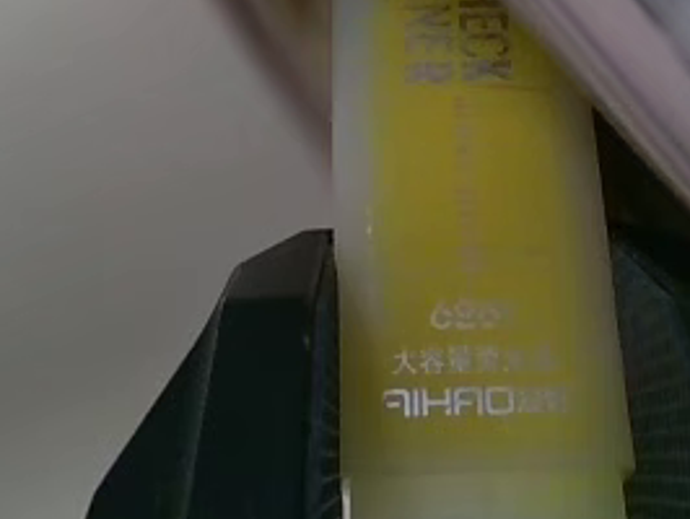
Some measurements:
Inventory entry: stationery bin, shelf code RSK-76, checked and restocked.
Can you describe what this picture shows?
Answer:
A close-up shows a yellow item with printed lettering between two dark gripper jaws, with a blurry pale pinkish object at the top and a plain grey surface to the left.
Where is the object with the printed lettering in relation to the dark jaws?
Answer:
Between the two jaws
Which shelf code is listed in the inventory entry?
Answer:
The listed shelf code is RSK-76.
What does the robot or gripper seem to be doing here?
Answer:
It seems to be holding or grasping an object between its jaws.
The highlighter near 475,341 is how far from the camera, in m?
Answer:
About 0.083m
